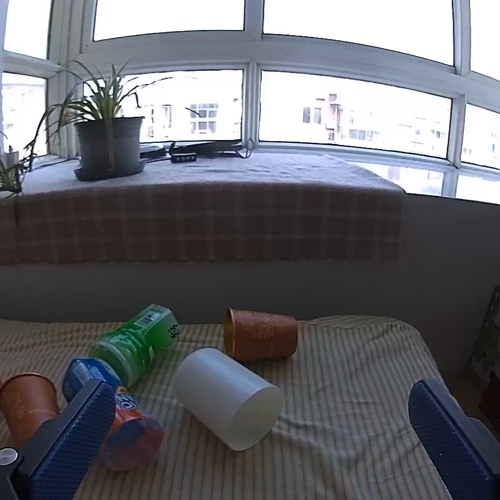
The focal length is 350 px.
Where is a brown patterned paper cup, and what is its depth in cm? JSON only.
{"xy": [255, 337], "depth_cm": 40.5}
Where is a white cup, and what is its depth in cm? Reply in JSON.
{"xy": [236, 403], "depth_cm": 28.5}
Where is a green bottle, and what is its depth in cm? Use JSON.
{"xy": [132, 347], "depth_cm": 36.8}
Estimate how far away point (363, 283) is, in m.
0.62
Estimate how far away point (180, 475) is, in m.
0.28
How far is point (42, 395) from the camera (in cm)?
28.0
